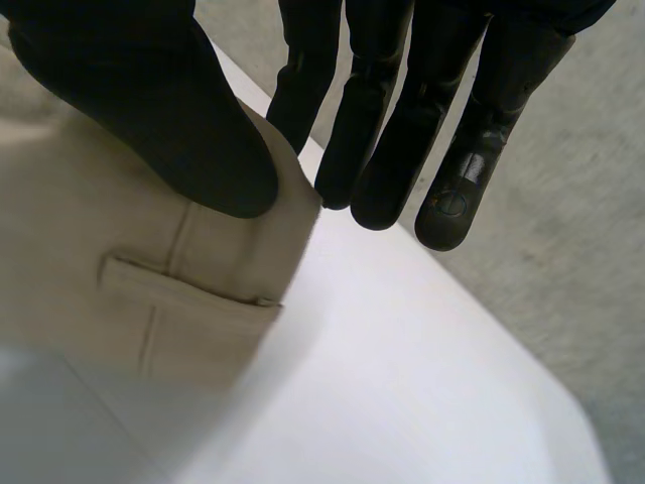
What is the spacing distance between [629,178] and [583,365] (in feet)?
0.964

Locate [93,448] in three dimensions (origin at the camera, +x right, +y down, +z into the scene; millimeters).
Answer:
(-100, 92, 173)

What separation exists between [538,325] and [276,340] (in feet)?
1.688

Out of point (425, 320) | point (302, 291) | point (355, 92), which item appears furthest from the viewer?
point (425, 320)

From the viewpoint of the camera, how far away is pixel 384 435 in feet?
0.952

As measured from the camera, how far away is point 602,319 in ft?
1.942

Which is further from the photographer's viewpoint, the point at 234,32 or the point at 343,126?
the point at 234,32

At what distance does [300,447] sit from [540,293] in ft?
1.708

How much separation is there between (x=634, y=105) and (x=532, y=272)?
0.260 metres

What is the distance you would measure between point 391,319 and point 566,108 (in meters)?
0.392

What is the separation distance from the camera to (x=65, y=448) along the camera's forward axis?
16.7cm

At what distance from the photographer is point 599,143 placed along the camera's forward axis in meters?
0.537

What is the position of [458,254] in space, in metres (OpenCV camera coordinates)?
(0.227, 0.026, 0.649)

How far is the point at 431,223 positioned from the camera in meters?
0.117

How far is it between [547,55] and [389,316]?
1.146 feet

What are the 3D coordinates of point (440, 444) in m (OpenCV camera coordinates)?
(0.101, 0.170, 0.325)

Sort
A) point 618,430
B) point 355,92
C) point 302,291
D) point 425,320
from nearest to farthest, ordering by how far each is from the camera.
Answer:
point 355,92 < point 302,291 < point 425,320 < point 618,430

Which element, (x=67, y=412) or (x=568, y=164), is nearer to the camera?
(x=67, y=412)

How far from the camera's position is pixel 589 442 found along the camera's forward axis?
0.550 m

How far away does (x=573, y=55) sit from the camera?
0.522 m

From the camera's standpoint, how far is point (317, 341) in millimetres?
317

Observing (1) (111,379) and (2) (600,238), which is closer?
(1) (111,379)

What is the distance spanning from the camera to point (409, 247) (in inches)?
24.53
